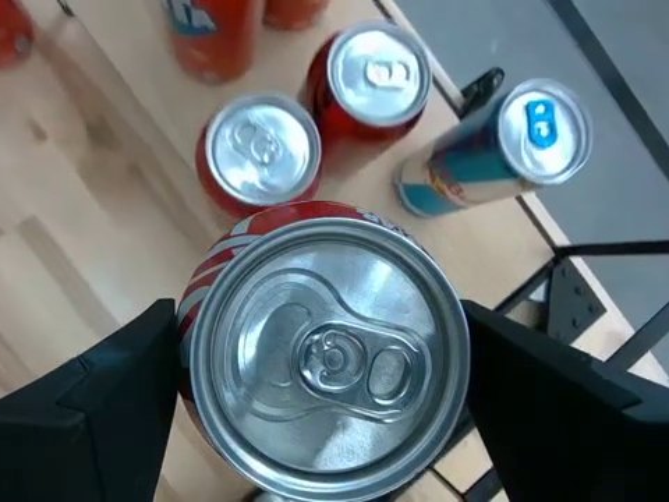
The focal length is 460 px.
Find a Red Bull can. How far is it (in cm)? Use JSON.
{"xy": [514, 151], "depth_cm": 22.0}
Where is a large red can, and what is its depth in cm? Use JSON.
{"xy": [216, 27], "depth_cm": 25.4}
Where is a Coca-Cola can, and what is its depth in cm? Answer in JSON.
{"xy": [325, 336], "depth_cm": 8.8}
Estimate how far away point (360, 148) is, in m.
0.244
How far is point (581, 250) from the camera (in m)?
0.336
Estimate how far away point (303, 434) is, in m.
0.086
